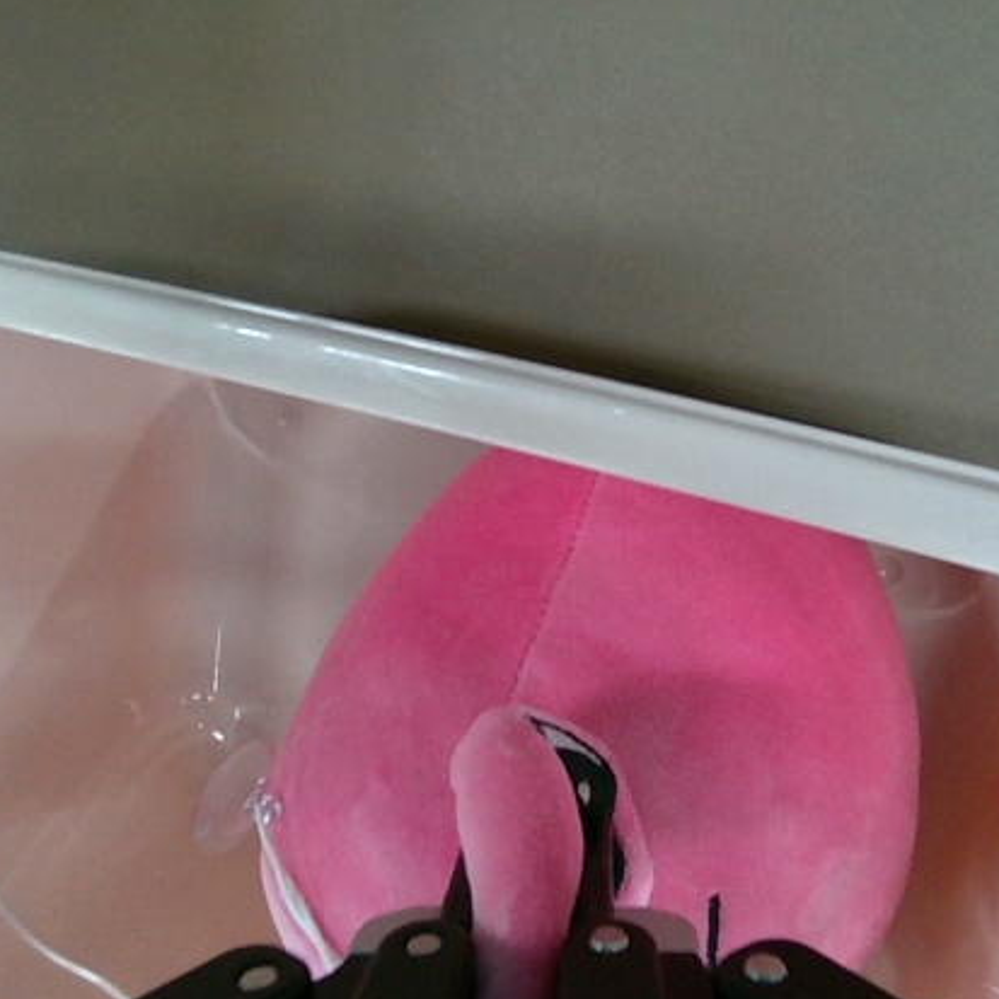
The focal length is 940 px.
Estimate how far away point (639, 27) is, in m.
0.262
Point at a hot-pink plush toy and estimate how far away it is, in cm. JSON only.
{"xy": [717, 644], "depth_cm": 19.0}
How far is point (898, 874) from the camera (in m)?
0.201
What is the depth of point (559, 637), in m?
0.184
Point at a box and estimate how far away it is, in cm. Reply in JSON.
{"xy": [119, 497], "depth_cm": 31.8}
